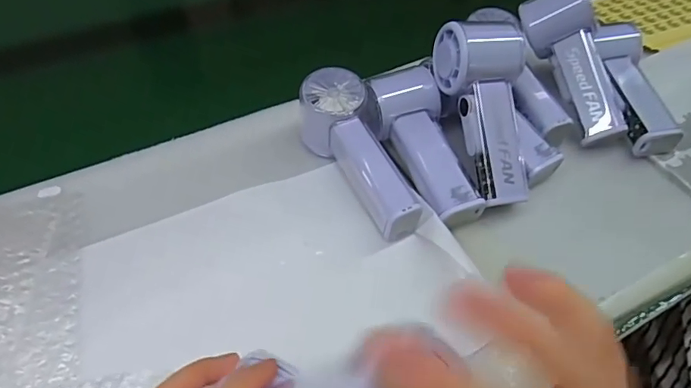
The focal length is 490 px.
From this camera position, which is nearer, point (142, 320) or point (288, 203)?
point (142, 320)

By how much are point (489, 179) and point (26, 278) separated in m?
0.347

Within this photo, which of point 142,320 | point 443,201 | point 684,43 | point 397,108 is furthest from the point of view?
point 684,43

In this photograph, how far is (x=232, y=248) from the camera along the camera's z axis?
385 millimetres

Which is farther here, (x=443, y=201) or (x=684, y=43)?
(x=684, y=43)

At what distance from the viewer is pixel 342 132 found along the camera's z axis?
1.328 feet

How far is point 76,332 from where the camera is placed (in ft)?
1.085

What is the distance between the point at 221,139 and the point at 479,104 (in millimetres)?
228

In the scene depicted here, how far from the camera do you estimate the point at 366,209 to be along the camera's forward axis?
1.341 ft

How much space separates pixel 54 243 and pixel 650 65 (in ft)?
1.995

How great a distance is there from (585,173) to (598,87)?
0.084 m

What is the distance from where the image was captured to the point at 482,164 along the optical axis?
0.401 metres

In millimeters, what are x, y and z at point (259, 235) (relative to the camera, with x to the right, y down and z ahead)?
(-69, 33, 394)

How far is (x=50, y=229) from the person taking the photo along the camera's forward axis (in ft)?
1.214

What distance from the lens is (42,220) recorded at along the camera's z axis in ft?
1.230

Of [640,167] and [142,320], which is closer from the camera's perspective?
[142,320]

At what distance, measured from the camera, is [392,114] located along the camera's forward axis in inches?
16.72

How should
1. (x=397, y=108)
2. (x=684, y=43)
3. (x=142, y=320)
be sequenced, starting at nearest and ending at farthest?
(x=142, y=320), (x=397, y=108), (x=684, y=43)

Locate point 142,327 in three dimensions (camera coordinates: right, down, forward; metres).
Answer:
(-0.143, 0.094, 0.345)

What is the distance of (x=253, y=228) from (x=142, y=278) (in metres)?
0.089

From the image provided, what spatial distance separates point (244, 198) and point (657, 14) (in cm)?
55.3

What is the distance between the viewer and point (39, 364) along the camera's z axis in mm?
313

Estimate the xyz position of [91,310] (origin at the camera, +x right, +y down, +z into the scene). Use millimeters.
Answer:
(-177, 81, 341)
